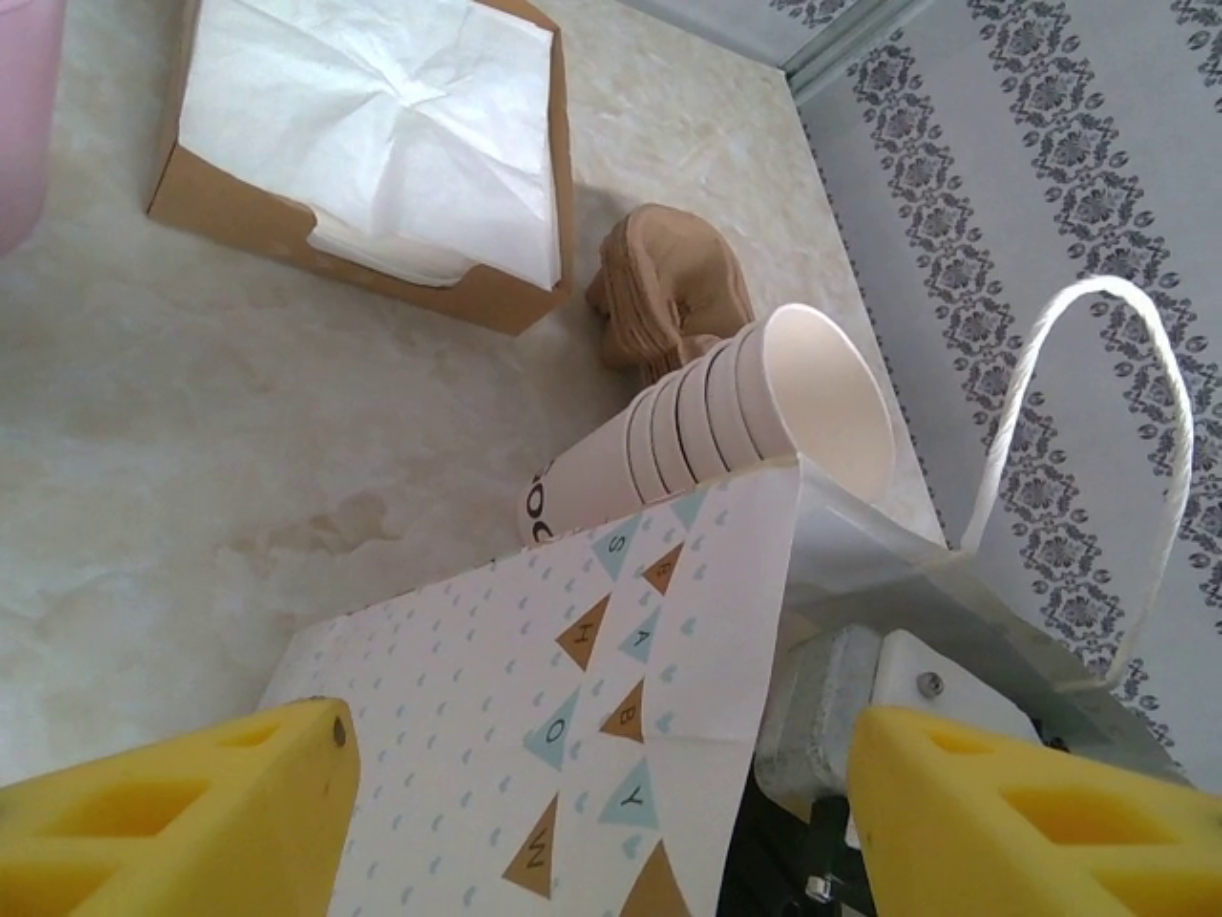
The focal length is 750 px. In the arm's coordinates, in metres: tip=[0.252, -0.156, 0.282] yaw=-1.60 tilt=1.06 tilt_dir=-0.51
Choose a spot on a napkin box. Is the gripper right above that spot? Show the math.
Napkin box: pixel (197, 199)
Going straight down, the gripper lands at: (150, 780)
Offset right in the image ≈ -0.044 m, ignoring height (the point only appears right of the landing spot because of the viewpoint)
Offset up in the image ≈ 0.238 m
Image right, in the arm's axes = (cos(yaw), sin(yaw)) = (cos(-1.60), sin(-1.60)) = (-0.029, -1.000)
Image up, in the arm's axes = (-sin(yaw), cos(yaw)) = (1.000, -0.029)
Move = offset right × image right + offset up × image up = -0.044 × (-0.029, -1.000) + 0.238 × (1.000, -0.029) = (0.239, 0.037) m
Target = tip + move = (0.252, -0.156) + (0.239, 0.037) = (0.491, -0.119) m
Distance to move = √(0.239² + 0.037²) = 0.242 m
Lined up (within 0.02 m)? 0.242 ≥ 0.02, so no
